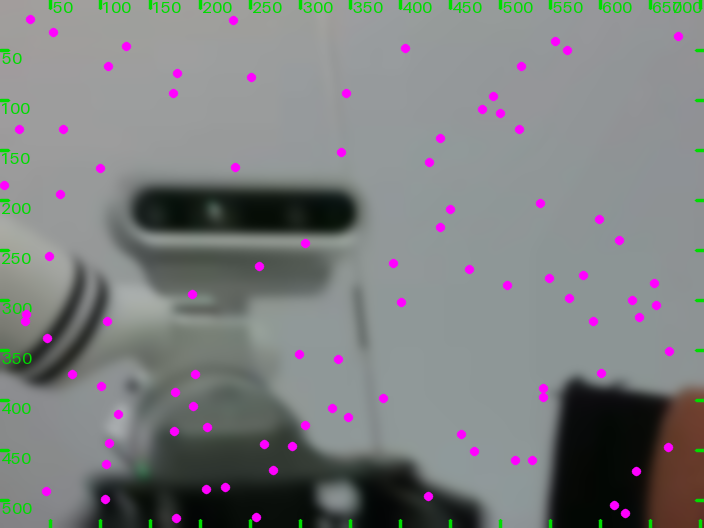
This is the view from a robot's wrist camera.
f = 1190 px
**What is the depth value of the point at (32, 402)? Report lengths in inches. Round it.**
33 inches

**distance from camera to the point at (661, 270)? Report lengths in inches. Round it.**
35 inches

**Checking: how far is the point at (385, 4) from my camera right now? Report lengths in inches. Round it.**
34 inches

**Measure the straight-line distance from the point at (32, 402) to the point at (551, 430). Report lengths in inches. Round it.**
14 inches

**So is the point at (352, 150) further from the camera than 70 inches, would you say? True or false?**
False

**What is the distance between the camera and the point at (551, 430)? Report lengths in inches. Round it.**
34 inches

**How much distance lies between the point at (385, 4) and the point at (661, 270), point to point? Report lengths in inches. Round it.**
11 inches

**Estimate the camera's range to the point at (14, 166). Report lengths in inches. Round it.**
33 inches

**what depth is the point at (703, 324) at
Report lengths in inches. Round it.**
35 inches

